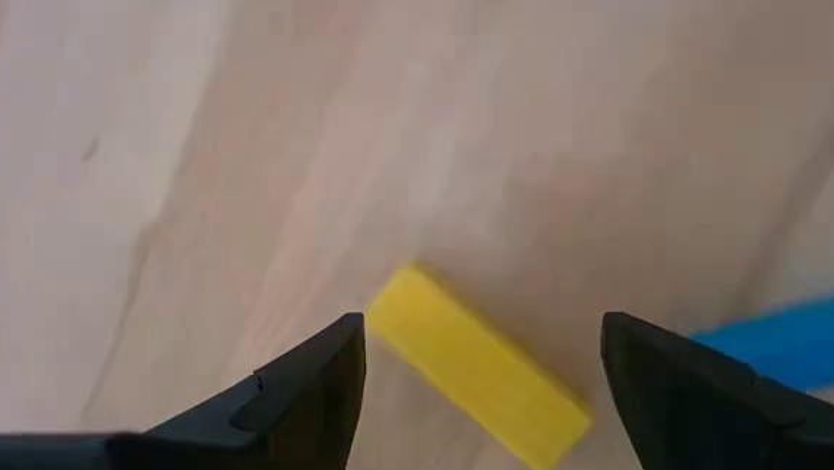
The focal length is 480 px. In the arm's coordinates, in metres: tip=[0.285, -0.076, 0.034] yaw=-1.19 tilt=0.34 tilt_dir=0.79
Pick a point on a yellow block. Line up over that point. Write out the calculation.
Yellow block: pixel (476, 366)
Spot straight below the gripper: (485, 314)
Error right in the image ≈ -0.003 m
Error up in the image ≈ -0.015 m
Image right, in the arm's axes = (cos(yaw), sin(yaw)) = (cos(-1.19), sin(-1.19)) = (0.372, -0.928)
Image up, in the arm's axes = (-sin(yaw), cos(yaw)) = (0.928, 0.372)
Move = error right × image right + error up × image up = -0.003 × (0.372, -0.928) + (-0.015) × (0.928, 0.372) = (-0.015, -0.003) m
Target = tip + move = (0.285, -0.076) + (-0.015, -0.003) = (0.270, -0.079) m
Length of the move = √((-0.015)² + (-0.003)²) = 0.015 m
Already lined up (within 0.02 m)? 0.015 < 0.02, so yes
